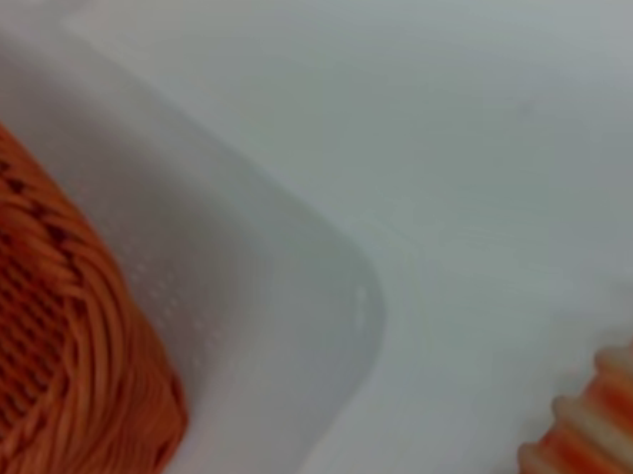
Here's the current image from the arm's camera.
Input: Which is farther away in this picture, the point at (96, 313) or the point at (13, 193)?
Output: point at (13, 193)
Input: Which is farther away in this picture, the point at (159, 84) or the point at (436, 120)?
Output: point at (159, 84)
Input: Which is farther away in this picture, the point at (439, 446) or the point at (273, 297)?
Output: point at (273, 297)
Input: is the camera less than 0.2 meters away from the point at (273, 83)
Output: no
